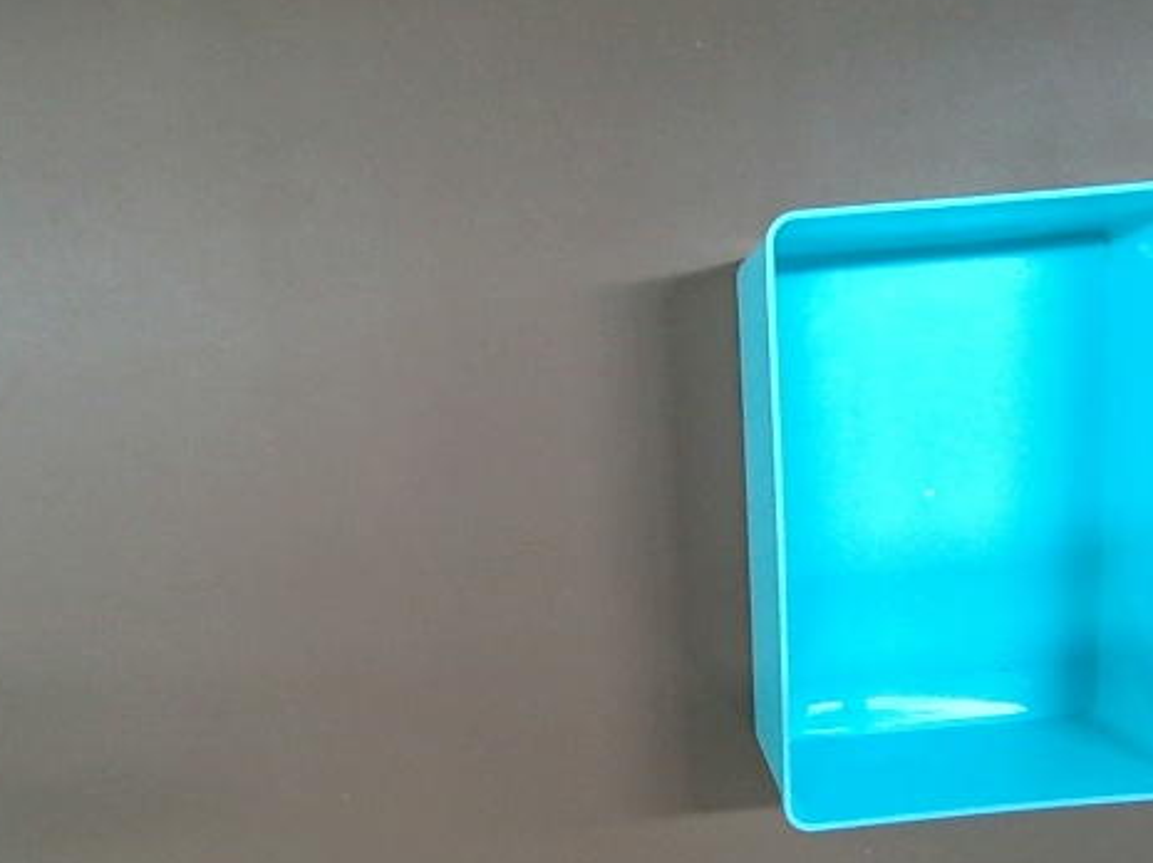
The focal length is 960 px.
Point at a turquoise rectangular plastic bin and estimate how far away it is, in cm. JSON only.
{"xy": [995, 383], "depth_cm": 57.7}
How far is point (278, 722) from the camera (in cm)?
61.0
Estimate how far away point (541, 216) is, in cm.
55.6
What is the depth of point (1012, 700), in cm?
61.7
